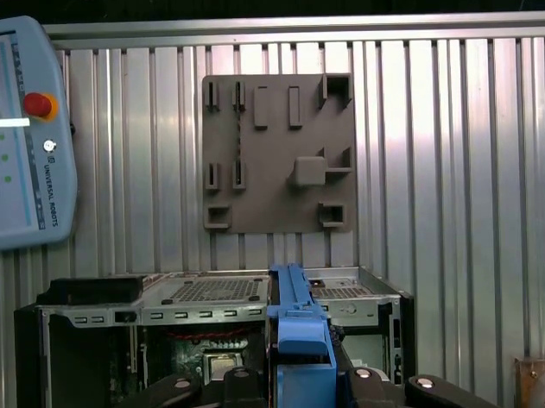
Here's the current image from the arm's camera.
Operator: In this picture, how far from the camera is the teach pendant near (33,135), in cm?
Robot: The camera is 43.7 cm from the teach pendant near (33,135).
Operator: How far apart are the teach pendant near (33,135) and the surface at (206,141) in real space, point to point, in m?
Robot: That's roughly 0.220 m.
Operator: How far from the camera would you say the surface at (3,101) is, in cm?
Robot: The camera is 44.1 cm from the surface at (3,101).
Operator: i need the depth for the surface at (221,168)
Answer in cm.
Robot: Its depth is about 46.5 cm.
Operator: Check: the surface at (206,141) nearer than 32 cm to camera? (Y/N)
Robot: N
